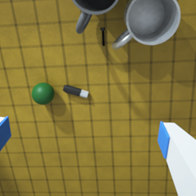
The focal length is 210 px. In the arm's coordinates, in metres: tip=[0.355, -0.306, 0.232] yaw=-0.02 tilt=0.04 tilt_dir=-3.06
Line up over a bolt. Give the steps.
Bolt: pixel (103, 35)
Going straight down, the gripper lands at: (106, 41)
Error right in the image ≈ -0.007 m
Error up in the image ≈ 0.010 m
Image right, in the arm's axes = (cos(yaw), sin(yaw)) = (cos(-0.02), sin(-0.02)) = (1.000, -0.020)
Image up, in the arm's axes = (-sin(yaw), cos(yaw)) = (0.020, 1.000)
Move = error right × image right + error up × image up = -0.007 × (1.000, -0.020) + 0.010 × (0.020, 1.000) = (-0.007, 0.010) m
New position = tip + move = (0.355, -0.306) + (-0.007, 0.010) = (0.348, -0.296) m
Distance to move = √((-0.007)² + 0.010²) = 0.012 m
Lined up before the move (within 0.02 m)? 0.012 < 0.02, so yes
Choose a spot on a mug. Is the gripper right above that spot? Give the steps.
Mug: pixel (150, 18)
Going straight down, the gripper lands at: (106, 41)
Error right in the image ≈ 0.073 m
Error up in the image ≈ 0.041 m
Image right, in the arm's axes = (cos(yaw), sin(yaw)) = (cos(-0.02), sin(-0.02)) = (1.000, -0.020)
Image up, in the arm's axes = (-sin(yaw), cos(yaw)) = (0.020, 1.000)
Move = error right × image right + error up × image up = 0.073 × (1.000, -0.020) + 0.041 × (0.020, 1.000) = (0.074, 0.040) m
New position = tip + move = (0.355, -0.306) + (0.074, 0.040) = (0.429, -0.266) m
Distance to move = √(0.074² + 0.040²) = 0.084 m
Lined up (within 0.02 m)? 0.084 ≥ 0.02, so no
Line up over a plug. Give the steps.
Plug: pixel (75, 91)
Going straight down, the gripper lands at: (106, 41)
Error right in the image ≈ -0.057 m
Error up in the image ≈ -0.098 m
Image right, in the arm's axes = (cos(yaw), sin(yaw)) = (cos(-0.02), sin(-0.02)) = (1.000, -0.020)
Image up, in the arm's axes = (-sin(yaw), cos(yaw)) = (0.020, 1.000)
Move = error right × image right + error up × image up = -0.057 × (1.000, -0.020) + (-0.098) × (0.020, 1.000) = (-0.059, -0.097) m
New position = tip + move = (0.355, -0.306) + (-0.059, -0.097) = (0.296, -0.403) m
Distance to move = √((-0.059)² + (-0.097)²) = 0.114 m
Lined up before the move (within 0.02 m)? 0.114 ≥ 0.02, so no
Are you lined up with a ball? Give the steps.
Ball: pixel (43, 93)
Going straight down, the gripper lands at: (106, 41)
Error right in the image ≈ -0.111 m
Error up in the image ≈ -0.094 m
Image right, in the arm's axes = (cos(yaw), sin(yaw)) = (cos(-0.02), sin(-0.02)) = (1.000, -0.020)
Image up, in the arm's axes = (-sin(yaw), cos(yaw)) = (0.020, 1.000)
Move = error right × image right + error up × image up = -0.111 × (1.000, -0.020) + (-0.094) × (0.020, 1.000) = (-0.113, -0.092) m
New position = tip + move = (0.355, -0.306) + (-0.113, -0.092) = (0.242, -0.398) m
Distance to move = √((-0.113)² + (-0.092)²) = 0.146 m
Lined up (within 0.02 m)? 0.146 ≥ 0.02, so no
